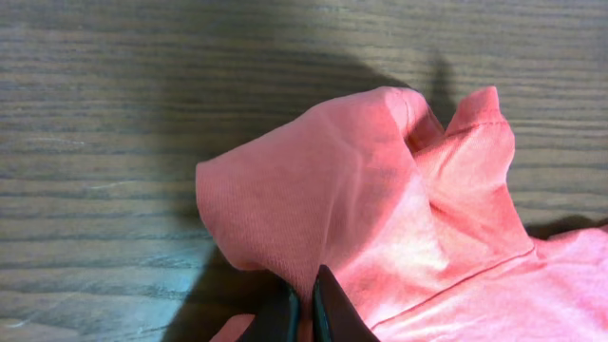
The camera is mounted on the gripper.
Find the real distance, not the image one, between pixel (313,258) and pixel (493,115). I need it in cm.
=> 12.5 centimetres
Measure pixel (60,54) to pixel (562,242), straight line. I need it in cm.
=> 29.9 centimetres
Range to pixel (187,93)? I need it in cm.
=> 15.0 centimetres
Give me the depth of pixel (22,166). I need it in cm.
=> 13.5 centimetres
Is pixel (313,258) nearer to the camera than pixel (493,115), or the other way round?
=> pixel (313,258)
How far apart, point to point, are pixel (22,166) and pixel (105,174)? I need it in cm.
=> 3.3 centimetres
